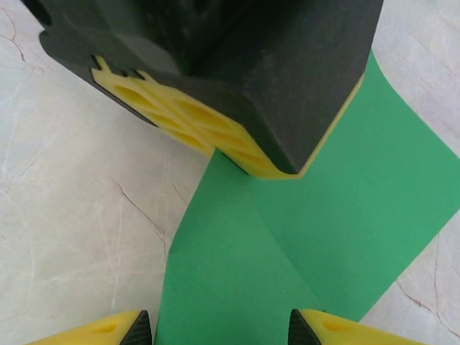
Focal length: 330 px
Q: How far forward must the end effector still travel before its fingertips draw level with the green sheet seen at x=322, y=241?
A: 4.3 cm
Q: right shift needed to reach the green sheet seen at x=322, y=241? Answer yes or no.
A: yes
